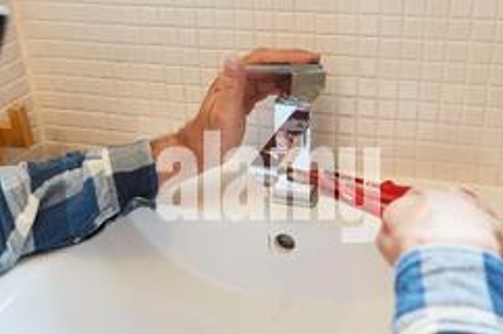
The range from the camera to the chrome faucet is 101.8 cm.
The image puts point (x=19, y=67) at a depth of 117.6 cm.
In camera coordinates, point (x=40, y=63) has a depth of 117.9 cm.
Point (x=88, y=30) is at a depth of 112.8 cm.
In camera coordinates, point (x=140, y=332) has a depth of 105.0 cm.
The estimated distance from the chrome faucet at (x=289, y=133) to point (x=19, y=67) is 37.4 cm.
